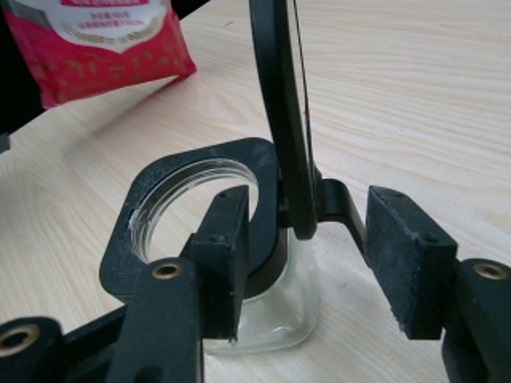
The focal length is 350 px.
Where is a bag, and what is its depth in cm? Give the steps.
Pixel: (99, 45)
Edges: (23, 54), (177, 20)
Size in pixels = sqrt((177 - 23)^2 + (54 - 20)^2) = 158 px
Actual size: about 14.7 cm
Distance = focal length * actual size / size in pixels = 350 * 14.7 / 158 = 32.6 cm
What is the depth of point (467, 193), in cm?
20.6
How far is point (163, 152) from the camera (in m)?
0.320
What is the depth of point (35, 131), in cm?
42.5
